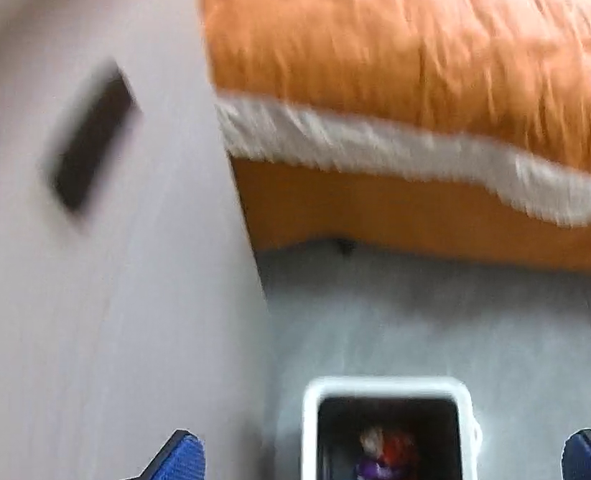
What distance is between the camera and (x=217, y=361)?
43.9cm

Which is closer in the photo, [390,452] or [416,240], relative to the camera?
[390,452]

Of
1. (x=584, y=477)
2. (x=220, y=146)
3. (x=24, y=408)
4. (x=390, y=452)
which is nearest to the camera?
(x=584, y=477)

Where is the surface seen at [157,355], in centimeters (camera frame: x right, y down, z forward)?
(-9.8, 7.6, 29.0)

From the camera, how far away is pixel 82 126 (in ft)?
0.603

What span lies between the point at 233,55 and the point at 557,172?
18.03 inches

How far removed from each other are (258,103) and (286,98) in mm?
36

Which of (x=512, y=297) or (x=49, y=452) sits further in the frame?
(x=512, y=297)

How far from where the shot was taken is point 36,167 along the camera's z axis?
0.155 meters

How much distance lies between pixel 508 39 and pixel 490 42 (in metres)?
0.042

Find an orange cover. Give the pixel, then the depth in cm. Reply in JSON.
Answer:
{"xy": [484, 72], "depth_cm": 51.6}

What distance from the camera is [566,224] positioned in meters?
0.646

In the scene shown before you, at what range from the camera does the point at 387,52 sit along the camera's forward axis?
530mm

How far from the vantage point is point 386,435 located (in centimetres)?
66.8

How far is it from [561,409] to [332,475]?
0.488 m

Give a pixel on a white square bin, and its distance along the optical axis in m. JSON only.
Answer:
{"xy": [470, 468], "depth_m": 0.440}

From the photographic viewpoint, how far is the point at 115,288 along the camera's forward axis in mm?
230

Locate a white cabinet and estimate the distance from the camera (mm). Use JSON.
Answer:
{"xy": [18, 269], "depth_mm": 148}

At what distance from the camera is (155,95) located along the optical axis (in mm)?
256

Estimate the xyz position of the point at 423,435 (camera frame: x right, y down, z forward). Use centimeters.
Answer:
(20.5, 31.9, 65.3)
